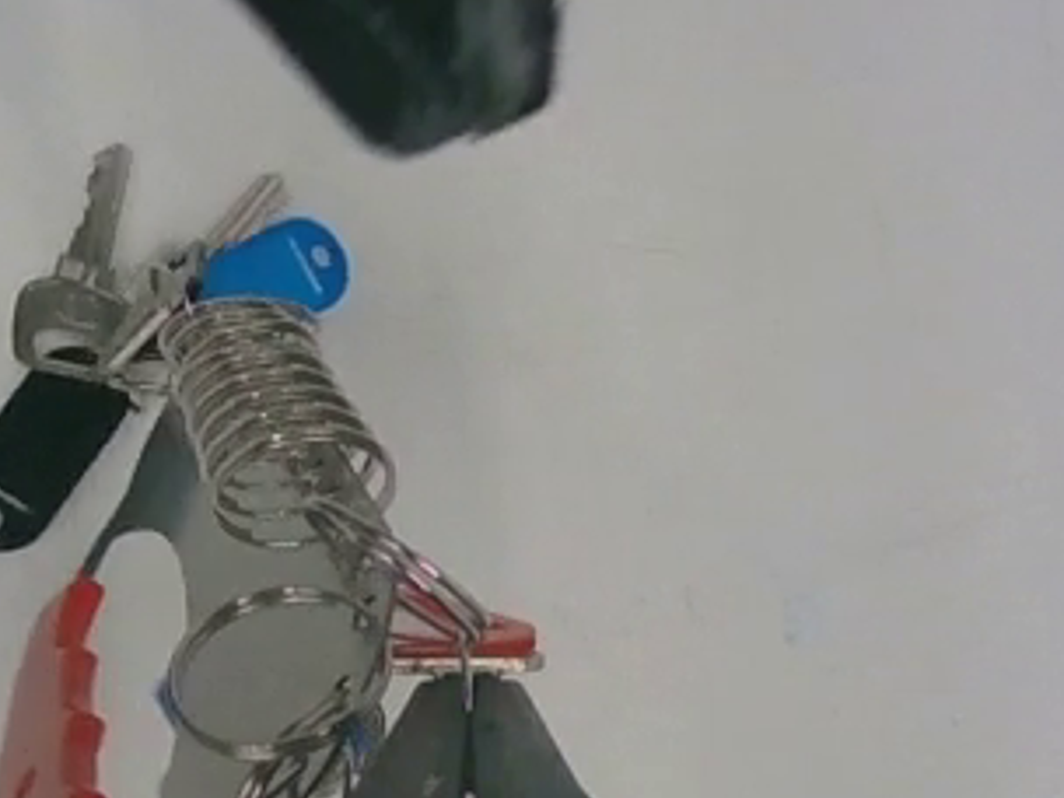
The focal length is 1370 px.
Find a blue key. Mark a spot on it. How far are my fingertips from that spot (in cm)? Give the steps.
Where the fingertips would meet: at (467, 708), depth ≈ 14.9 cm
Blue key: at (292, 264), depth ≈ 29.4 cm
Ahead = object depth - fingertip depth = 29.4 - 14.9 = 14.5 cm
Right of the fingertips ≈ -3.9 cm
Down from the fingertips ≈ -7.9 cm
Distance = √(ahead² + right² + down²) = √(14.5² + (-3.9)² + (-7.9)²) = 17.0 cm
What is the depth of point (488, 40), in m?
0.066
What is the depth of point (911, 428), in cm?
40.8
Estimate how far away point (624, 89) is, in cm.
35.7
